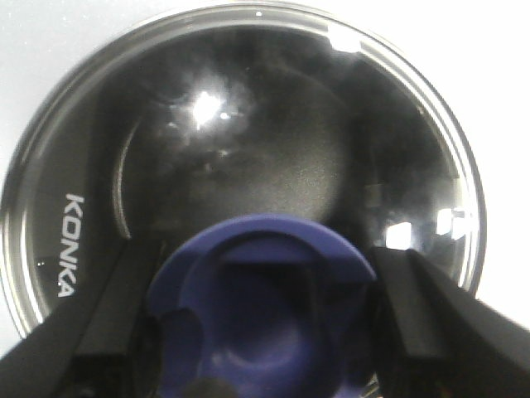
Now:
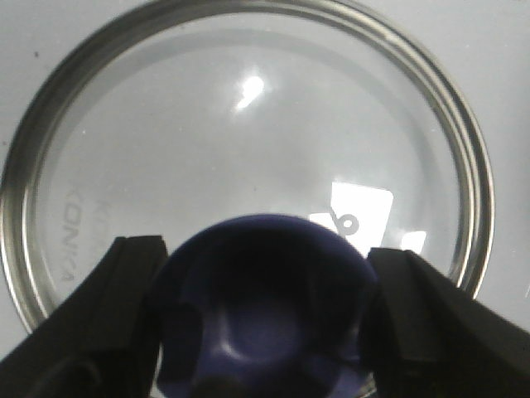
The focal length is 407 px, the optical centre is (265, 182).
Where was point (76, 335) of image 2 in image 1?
on the gripper
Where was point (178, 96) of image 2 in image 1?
out of view
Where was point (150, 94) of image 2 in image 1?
out of view
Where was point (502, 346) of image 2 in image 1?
on the gripper
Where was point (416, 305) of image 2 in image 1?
on the gripper
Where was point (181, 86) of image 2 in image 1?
out of view
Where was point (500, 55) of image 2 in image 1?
out of view
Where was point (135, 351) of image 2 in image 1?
on the gripper
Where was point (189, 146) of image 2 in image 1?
out of view
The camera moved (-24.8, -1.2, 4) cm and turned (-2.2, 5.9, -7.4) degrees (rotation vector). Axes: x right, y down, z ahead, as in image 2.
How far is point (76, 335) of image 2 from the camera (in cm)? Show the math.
Same point in image 1: it moves with the camera, so can't triangulate
Depth by eye: about 7.9 cm
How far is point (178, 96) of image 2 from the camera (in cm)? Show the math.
Same point in image 1: out of view, so can't triangulate
Depth by eye: about 13.8 cm
